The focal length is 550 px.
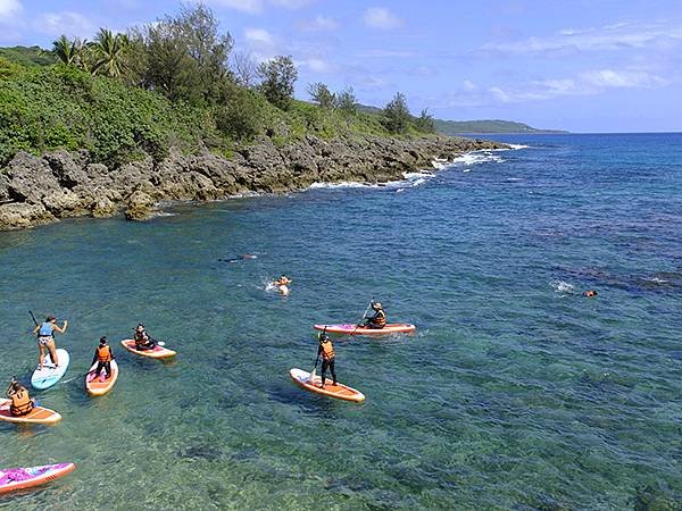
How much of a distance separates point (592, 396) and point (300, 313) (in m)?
14.7

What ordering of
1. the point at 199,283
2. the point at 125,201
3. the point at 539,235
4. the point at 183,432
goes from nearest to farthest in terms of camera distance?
the point at 183,432 < the point at 199,283 < the point at 539,235 < the point at 125,201

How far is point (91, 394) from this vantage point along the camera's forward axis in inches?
826

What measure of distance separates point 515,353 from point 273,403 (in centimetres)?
1094

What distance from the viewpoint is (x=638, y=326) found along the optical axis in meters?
26.8

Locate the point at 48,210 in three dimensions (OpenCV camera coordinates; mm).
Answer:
(-27240, -4178, 51219)

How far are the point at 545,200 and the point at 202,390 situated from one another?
5696 centimetres

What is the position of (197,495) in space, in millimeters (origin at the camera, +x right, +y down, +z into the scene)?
(-4031, 6740, 15430)

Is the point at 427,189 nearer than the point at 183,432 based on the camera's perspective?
No

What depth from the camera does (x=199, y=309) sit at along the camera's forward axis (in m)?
30.0

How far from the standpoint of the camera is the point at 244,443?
17922 millimetres

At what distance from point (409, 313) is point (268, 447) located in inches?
530

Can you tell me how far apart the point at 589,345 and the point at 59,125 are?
55132mm

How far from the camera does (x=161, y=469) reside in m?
16.6

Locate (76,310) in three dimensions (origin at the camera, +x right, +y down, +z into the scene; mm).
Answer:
(-14151, 2952, 29469)

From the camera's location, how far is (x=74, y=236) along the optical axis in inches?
1770

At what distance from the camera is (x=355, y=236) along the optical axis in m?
47.9

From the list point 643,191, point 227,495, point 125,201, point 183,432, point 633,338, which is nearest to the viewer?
point 227,495

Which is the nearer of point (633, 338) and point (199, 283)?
point (633, 338)

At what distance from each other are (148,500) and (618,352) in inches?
781

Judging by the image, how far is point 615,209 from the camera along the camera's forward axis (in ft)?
197

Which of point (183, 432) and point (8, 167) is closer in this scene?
point (183, 432)

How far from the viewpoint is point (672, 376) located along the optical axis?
22.0 metres
